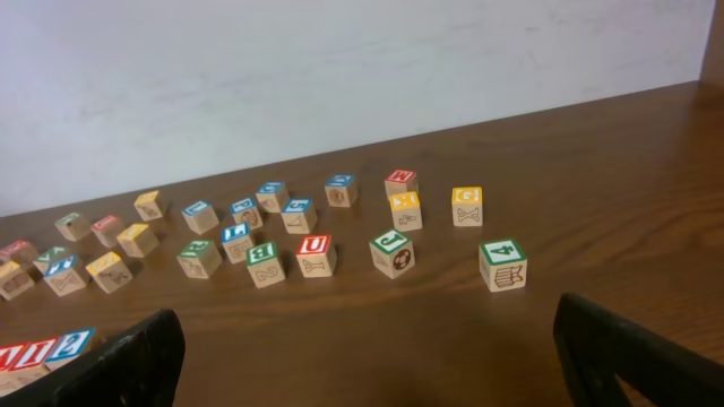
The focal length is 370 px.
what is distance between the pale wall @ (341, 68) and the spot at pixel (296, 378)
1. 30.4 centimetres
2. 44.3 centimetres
2.
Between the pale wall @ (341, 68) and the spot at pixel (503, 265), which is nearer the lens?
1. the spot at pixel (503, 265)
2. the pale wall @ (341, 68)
1.
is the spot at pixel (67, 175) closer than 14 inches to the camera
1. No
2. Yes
1.
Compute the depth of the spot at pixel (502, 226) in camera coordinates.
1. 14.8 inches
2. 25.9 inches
1.
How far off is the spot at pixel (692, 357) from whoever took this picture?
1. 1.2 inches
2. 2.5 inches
2.
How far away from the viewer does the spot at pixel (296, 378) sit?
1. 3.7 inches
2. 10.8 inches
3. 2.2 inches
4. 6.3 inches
2.
